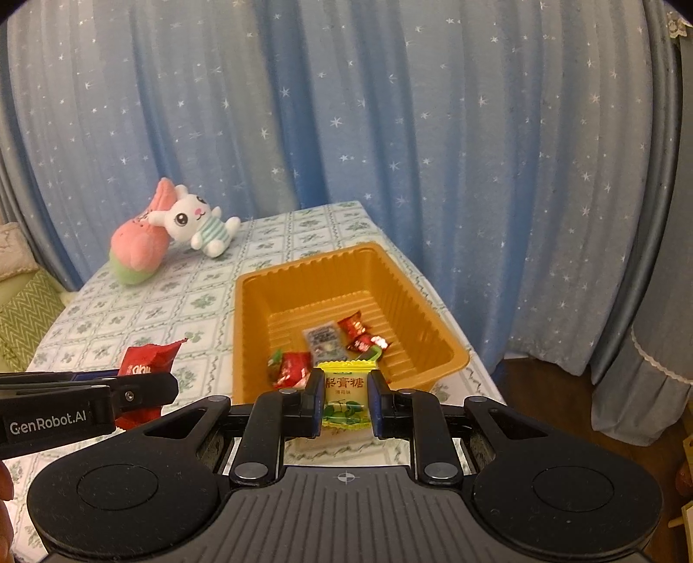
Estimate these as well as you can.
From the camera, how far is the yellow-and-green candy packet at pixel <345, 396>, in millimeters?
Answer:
129
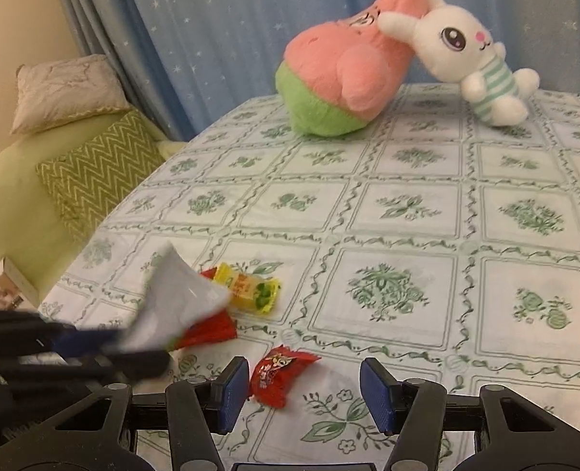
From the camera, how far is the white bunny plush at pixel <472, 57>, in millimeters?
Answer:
312
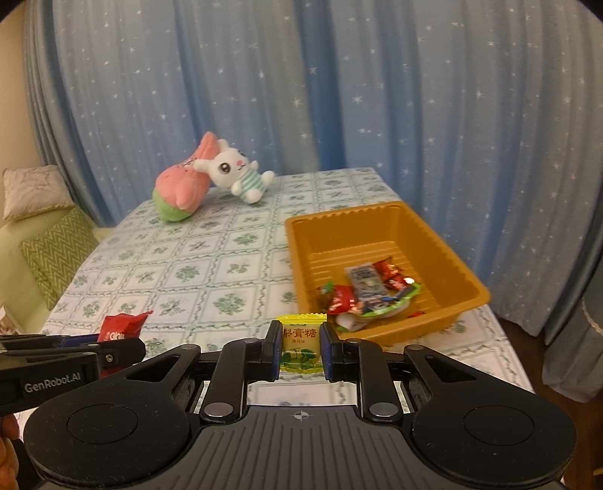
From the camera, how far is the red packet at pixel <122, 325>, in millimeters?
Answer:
165
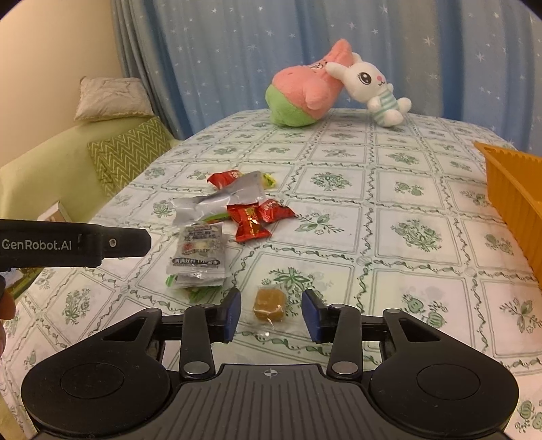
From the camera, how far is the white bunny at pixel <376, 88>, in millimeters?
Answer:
411
